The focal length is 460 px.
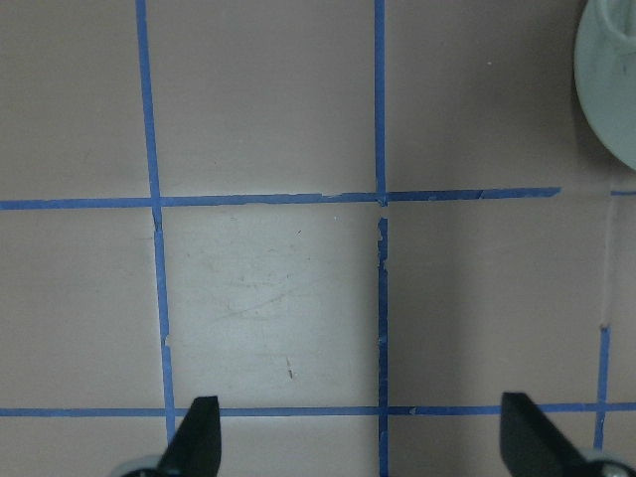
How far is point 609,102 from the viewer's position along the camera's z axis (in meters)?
0.413

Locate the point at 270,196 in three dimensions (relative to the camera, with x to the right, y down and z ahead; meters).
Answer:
(-0.053, -0.047, 0.486)

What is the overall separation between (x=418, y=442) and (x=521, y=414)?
17.15 inches

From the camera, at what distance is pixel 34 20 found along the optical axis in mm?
466

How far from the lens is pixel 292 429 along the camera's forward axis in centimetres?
52.4

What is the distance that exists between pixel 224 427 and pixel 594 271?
0.442 m

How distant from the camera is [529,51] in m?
0.460

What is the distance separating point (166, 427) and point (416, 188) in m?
0.388

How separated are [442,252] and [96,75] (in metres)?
0.404

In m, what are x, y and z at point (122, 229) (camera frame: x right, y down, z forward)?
(-0.212, -0.012, 0.495)

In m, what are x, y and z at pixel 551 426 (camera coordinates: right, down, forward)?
(0.062, 0.050, 0.123)

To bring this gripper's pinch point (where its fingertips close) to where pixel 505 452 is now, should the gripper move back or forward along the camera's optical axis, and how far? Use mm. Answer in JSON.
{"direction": "back", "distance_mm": 18}

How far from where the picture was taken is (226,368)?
51.4cm

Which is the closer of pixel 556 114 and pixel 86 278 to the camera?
pixel 556 114

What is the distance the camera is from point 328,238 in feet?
1.613

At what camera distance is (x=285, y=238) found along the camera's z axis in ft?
1.616

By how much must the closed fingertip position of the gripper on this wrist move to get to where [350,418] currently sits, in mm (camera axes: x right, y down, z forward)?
(21, 144, 360)

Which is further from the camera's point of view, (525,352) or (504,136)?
(525,352)

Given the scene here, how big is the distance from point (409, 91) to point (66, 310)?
43.9 centimetres

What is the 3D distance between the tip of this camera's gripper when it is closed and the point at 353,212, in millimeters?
339

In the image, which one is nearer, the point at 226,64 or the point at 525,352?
the point at 226,64

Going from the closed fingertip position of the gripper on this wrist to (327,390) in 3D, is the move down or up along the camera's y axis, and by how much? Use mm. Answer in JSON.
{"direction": "down", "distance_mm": 110}

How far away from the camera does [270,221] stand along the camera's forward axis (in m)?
0.490

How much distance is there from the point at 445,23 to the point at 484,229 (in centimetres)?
21.2

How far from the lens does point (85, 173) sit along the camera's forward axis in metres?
0.487
